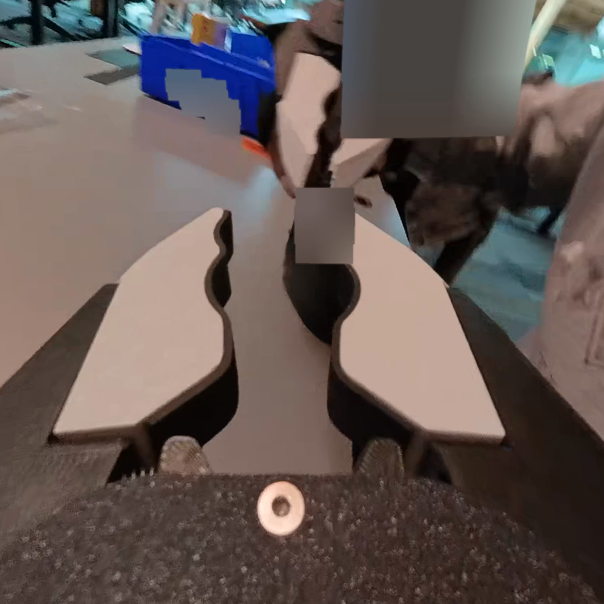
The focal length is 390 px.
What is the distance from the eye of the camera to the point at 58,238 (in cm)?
31.7

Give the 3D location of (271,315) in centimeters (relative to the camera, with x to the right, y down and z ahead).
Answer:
(-2.7, 0.6, 33.9)

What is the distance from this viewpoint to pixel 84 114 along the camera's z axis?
20.41 inches

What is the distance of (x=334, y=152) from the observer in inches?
7.28

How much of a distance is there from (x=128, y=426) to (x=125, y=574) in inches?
0.84

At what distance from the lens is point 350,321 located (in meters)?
0.085

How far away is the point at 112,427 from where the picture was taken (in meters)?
0.065

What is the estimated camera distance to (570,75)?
437.5 centimetres

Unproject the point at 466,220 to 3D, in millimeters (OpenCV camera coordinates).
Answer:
(385, -204, 903)

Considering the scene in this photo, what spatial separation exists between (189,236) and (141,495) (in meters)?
0.070

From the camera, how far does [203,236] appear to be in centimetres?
10.7

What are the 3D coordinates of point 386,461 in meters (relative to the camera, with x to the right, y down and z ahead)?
(0.012, 0.022, 0.063)

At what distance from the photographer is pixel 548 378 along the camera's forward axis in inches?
10.76

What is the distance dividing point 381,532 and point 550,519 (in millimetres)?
25

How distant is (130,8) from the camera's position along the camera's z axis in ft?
13.745

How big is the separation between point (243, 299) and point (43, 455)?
284mm
